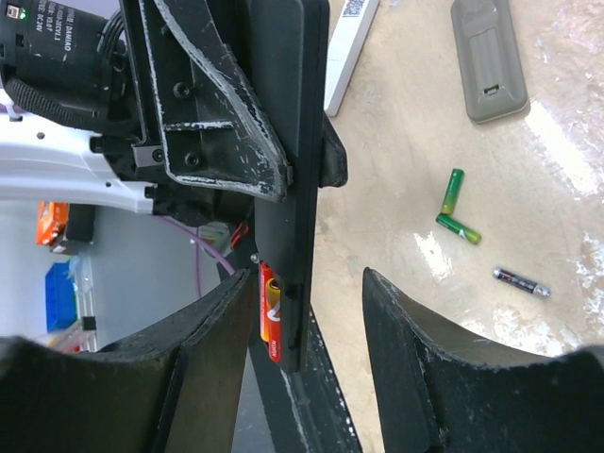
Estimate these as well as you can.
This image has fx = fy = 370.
1. Between the white remote @ (350, 46) and the grey remote @ (488, 57), which is nearer the lens?
The grey remote
2. Which would the camera see as farther away: the surface at (145, 141) or the dark battery @ (518, 281)?
The dark battery @ (518, 281)
3. Can you tell how far the surface at (478, 314) is from the camera?
About 324 mm
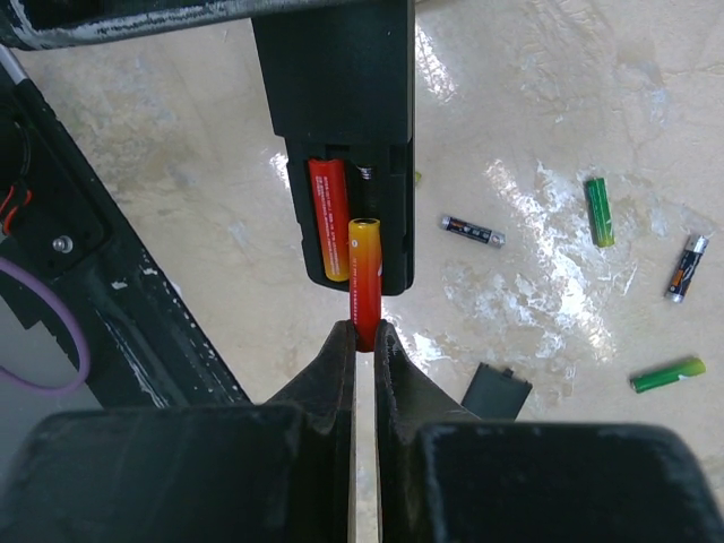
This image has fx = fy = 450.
4. Between the red-and-yellow battery @ (364, 266) and the table @ (565, 91), which is nearer the lens?
The red-and-yellow battery
5. Which would the camera see as farther away: the red battery @ (326, 214) or the surface at (662, 413)?
The surface at (662, 413)
6. Can you tell how far the back cover @ (498, 391) is from the camera?
About 307 mm
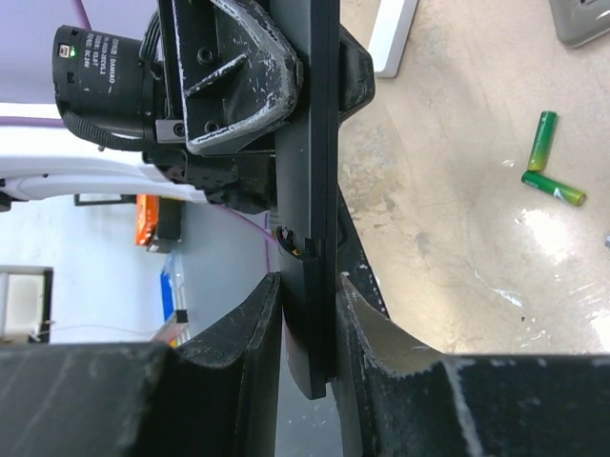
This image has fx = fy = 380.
7. Between the surface at (236, 313) and the back cover @ (303, 314), which is nearer the lens?
The surface at (236, 313)
8. Which would the camera see as farther away: the surface at (78, 251) or the surface at (429, 178)?
The surface at (78, 251)
9. Can you tell how far the surface at (40, 167) is from the camera?
About 308 mm
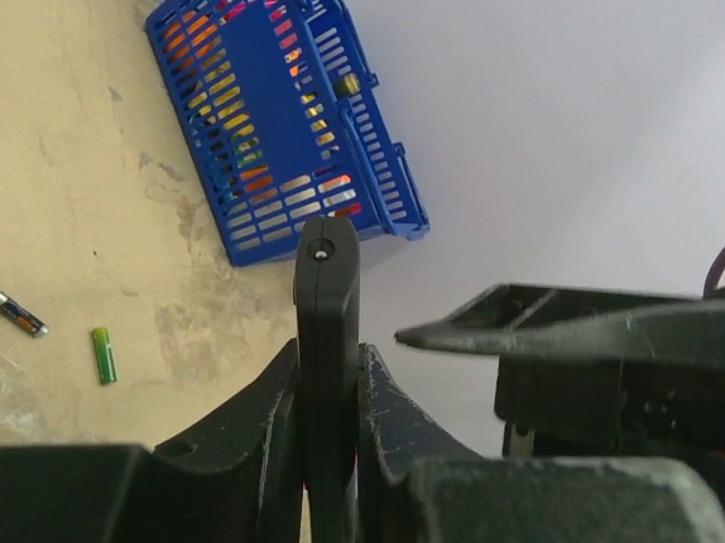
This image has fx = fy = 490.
10. Between the remote control @ (327, 331) and the desk @ (49, 155), which is nearer the lens?
The remote control
11. Which would the camera see as farther away: the surface at (293, 172) or the surface at (512, 340)?
The surface at (293, 172)
12. Can you tell how far the surface at (716, 210) is from the camera?
About 666 mm
